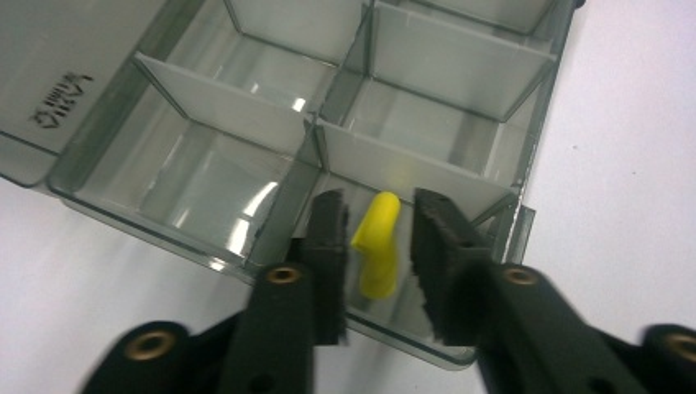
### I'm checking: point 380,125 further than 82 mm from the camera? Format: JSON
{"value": true}

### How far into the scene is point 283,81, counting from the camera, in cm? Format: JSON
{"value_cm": 15.9}

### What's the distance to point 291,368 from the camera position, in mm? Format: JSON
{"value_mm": 48}

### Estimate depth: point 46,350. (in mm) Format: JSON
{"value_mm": 130}

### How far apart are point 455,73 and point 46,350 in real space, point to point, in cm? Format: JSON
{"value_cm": 18.4}

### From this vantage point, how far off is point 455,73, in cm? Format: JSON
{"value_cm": 13.6}

